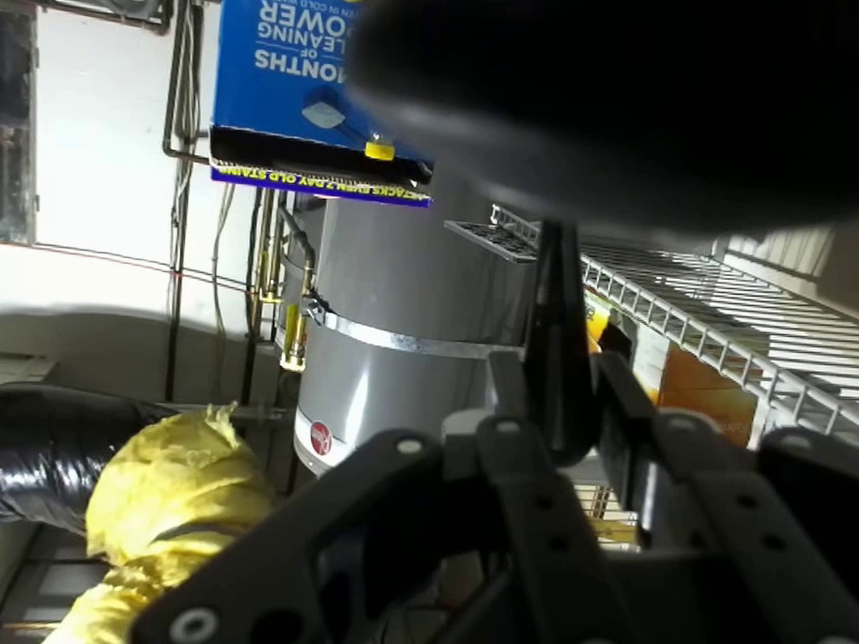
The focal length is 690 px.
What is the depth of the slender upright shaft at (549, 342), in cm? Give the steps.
Physical size ≈ 1.5 cm
Opposite edges: (526, 346), (587, 338)
Size in pixels = √((587 - 526)² + (346 - 338)²) = 62 px
Depth = focal length × physical size / size in pixels = 690 × 1.5 / 62 = 16.7 cm
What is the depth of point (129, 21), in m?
2.197
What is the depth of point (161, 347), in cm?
248.8
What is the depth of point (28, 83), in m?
2.208
